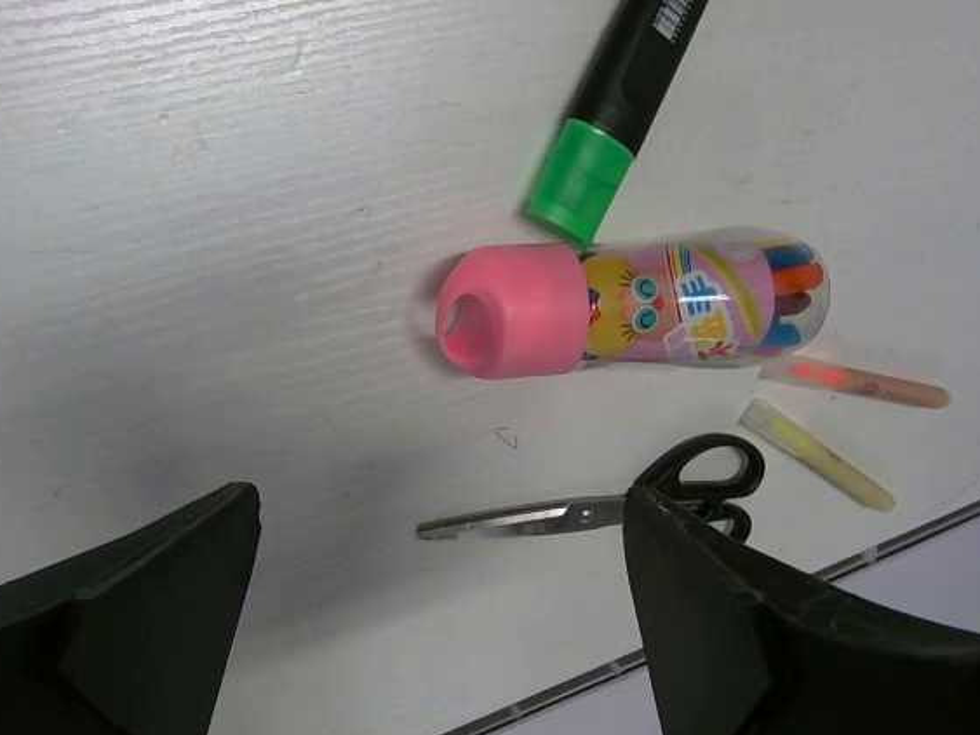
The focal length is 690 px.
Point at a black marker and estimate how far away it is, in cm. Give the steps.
Position in the image: (617, 103)
Opposite edges: (578, 90), (650, 124)
Span in the image = √((650 - 578)² + (124 - 90)²) = 80 px
True span ≈ 2.6 cm
Depth = focal length · true span / span in the image = 690 · 2.6 / 80 = 22.4 cm
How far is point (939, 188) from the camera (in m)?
0.29
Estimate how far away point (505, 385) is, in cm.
25.2
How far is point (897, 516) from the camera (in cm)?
36.7
